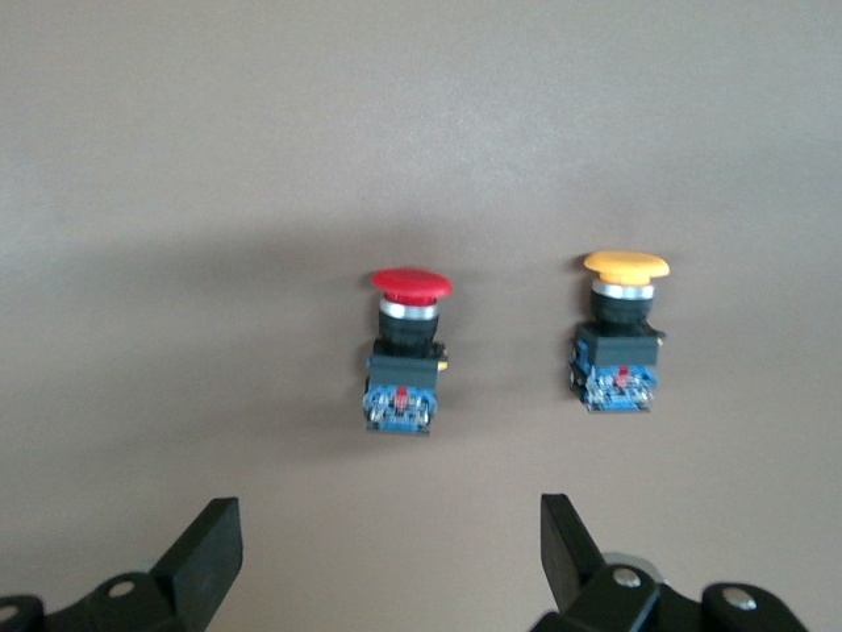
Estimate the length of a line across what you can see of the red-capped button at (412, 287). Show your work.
Physical span ~ 3.5 cm
Endpoints: (376, 287), (451, 287)
Apparent span = 451 - 376 = 75 px
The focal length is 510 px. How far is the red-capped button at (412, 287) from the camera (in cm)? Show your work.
Distance = focal length * physical span / apparent span = 510 * 3.5 / 75 = 23.8 cm
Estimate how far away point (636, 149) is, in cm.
25.1
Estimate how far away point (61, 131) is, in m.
0.234
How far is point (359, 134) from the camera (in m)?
0.242
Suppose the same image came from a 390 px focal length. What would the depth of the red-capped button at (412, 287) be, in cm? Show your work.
Distance = focal length * physical span / apparent span = 390 * 3.5 / 75 = 18.2 cm
